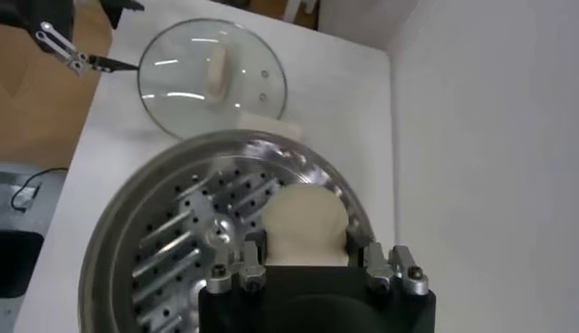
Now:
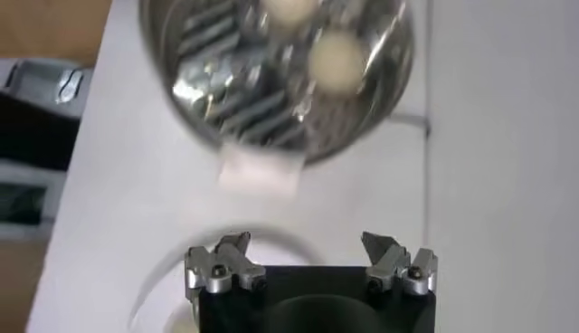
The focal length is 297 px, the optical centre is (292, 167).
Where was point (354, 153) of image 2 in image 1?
hidden
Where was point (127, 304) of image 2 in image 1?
out of view
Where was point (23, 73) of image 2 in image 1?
out of view
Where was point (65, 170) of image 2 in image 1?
[12, 288]
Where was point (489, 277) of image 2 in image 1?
out of view
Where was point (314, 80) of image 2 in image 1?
hidden
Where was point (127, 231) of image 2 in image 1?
out of view
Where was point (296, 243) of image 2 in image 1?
out of view
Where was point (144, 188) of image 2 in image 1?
out of view
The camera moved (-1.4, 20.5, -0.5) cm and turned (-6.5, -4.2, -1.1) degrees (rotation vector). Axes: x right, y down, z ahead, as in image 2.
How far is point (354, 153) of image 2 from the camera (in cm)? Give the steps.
Match in image 1: hidden, so can't triangulate
Estimated depth ≈ 53.9 cm
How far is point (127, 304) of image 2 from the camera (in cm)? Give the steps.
Match in image 1: out of view, so can't triangulate
Estimated depth ≈ 42.7 cm
